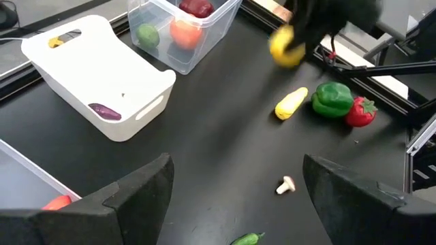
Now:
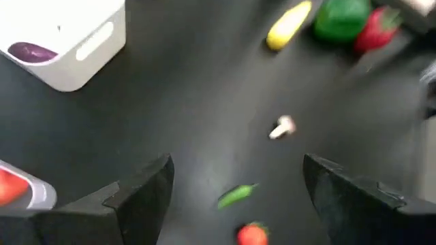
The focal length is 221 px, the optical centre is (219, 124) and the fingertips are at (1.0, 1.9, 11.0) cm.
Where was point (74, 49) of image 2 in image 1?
[137, 112]
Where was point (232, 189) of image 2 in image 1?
[242, 236]
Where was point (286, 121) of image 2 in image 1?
[289, 180]
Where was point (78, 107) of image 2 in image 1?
[123, 154]
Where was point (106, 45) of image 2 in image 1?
[154, 110]
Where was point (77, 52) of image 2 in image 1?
[137, 115]
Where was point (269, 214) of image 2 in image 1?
out of view
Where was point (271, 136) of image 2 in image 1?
[277, 191]
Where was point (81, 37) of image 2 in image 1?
[143, 105]
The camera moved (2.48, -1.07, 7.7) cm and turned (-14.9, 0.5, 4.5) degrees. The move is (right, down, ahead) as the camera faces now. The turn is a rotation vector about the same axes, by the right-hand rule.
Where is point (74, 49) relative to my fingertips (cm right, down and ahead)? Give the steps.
In image 1: (137, 112)
Lens distortion: small
Corrected for the turn = (137, 112) rotated by (14.9, -0.5, -4.5) degrees = (128, 59)
Shift in x = 128 − 74 = 54 px
Pixels from centre = 128 − 219 = -91 px
Depth = (focal length × move right − pixels from centre × move ahead) ÷ shift = (221 × 2.48 − (-91) × 7.7) ÷ 54 = (548.08 − (-700.7)) ÷ 54 = 1248.78 ÷ 54 = 23.1 cm
Right of the camera ≈ -15.4 cm
Down from the camera ≈ -8.0 cm
From the fingertips = (right, down, depth) − fingertips = (-15.4, -8.0, 23.1) − (1.0, 1.9, 11.0) = (-16.4, -9.9, 12.1) cm
Between the fingers? no
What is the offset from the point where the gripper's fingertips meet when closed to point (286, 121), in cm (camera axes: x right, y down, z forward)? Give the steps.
In image 1: (289, 180)
Lens distortion: small
Corrected for the turn = (289, 180) rotated by (14.9, -0.5, -4.5) degrees = (287, 116)
Shift in y = 116 − 121 = -5 px, too small to triangulate
Depth ≈ 32.9 cm
Right of the camera = (x − centre x) × depth ÷ focal length = (286 − 219) × 32.9 ÷ 221 = 10.0 cm
Down from the camera = (y − centre y) × depth ÷ focal length = (121 − 124) × 32.9 ÷ 221 = -0.4 cm
From the fingertips = (right, down, depth) − fingertips = (10.0, -0.4, 32.9) − (1.0, 1.9, 11.0) = (9.0, -2.3, 21.9) cm
Between the fingers? no
